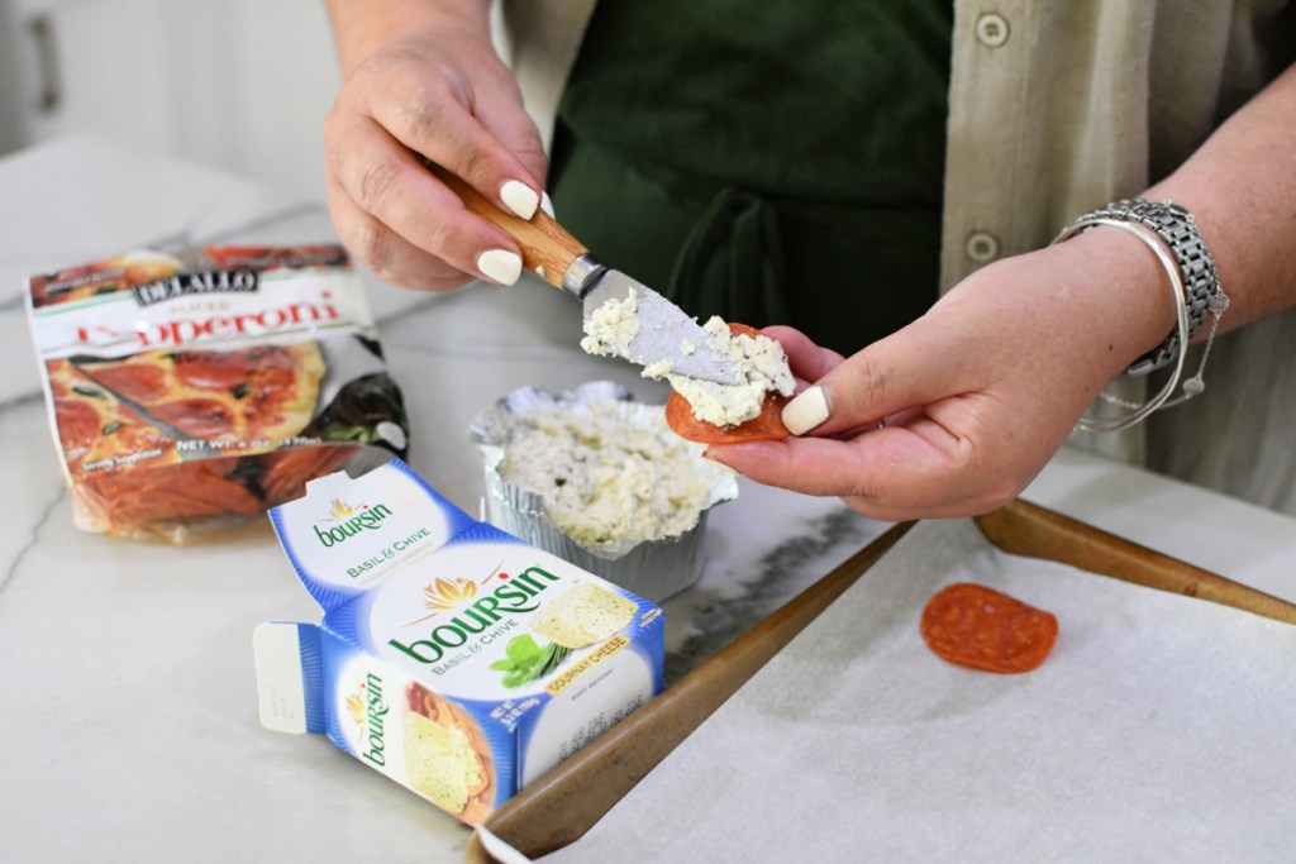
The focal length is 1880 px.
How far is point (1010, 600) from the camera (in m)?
0.661
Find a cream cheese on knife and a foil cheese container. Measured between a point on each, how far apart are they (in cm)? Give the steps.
Cream cheese on knife: pixel (720, 343), depth ≈ 61.1 cm
Foil cheese container: pixel (600, 485), depth ≈ 66.3 cm
Difference in the image plane ≈ 6.2 cm
Depth difference = 66.3 - 61.1 = 5.2 cm
Total distance = sqrt(difference in the image plane^2 + depth difference^2) = sqrt(6.2^2 + 5.2^2) = 8.1 cm
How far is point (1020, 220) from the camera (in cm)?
73.1
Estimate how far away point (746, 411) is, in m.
0.595
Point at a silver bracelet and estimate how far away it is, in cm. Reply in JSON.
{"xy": [1185, 289], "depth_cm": 63.1}
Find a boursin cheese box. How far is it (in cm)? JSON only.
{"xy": [447, 643], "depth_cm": 56.8}
